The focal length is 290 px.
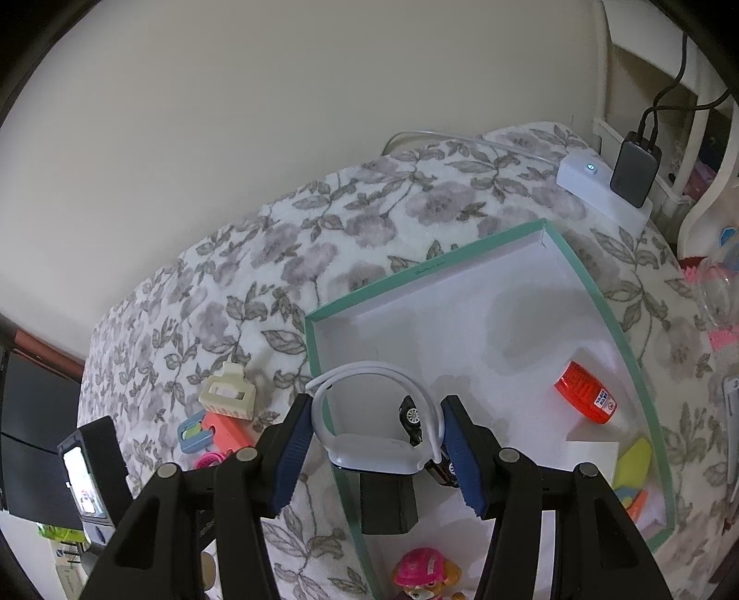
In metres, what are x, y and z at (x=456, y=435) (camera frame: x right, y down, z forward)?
(0.029, 0.039, 0.093)

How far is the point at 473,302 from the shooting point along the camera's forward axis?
0.739 ft

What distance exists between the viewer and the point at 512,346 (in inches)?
7.92

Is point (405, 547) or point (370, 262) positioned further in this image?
point (370, 262)

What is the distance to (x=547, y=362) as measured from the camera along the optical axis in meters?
0.187

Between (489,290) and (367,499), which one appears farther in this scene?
(489,290)

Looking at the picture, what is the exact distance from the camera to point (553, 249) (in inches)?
8.27

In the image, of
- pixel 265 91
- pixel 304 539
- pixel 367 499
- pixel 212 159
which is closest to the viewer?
pixel 367 499

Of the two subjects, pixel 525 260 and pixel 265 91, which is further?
pixel 265 91

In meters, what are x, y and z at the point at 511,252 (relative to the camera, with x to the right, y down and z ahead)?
(0.123, -0.065, 0.229)

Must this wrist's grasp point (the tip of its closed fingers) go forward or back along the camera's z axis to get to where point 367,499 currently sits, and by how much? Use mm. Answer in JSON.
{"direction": "forward", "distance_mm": 26}

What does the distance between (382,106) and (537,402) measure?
39.6 cm

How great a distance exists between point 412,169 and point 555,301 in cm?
23.3

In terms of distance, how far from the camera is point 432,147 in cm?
32.6

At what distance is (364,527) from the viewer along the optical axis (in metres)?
0.147

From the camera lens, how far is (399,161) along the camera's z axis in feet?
1.087

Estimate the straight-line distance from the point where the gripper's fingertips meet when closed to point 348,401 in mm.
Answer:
105

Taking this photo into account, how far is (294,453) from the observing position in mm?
86

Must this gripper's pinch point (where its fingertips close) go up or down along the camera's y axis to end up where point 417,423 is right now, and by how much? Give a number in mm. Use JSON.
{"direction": "down", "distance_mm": 26}

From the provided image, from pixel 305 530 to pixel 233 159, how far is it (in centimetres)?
48.2

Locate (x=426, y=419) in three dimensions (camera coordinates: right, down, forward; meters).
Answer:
(0.022, 0.040, 0.115)

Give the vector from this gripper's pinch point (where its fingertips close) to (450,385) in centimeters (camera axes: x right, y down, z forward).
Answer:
(5.6, 0.9, 7.8)

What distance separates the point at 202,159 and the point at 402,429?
0.460m

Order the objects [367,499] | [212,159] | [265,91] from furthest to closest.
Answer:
[212,159], [265,91], [367,499]

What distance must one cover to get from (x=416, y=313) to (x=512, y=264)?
0.318 feet

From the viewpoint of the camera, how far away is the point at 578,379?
15.6cm

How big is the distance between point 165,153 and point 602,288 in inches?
23.26
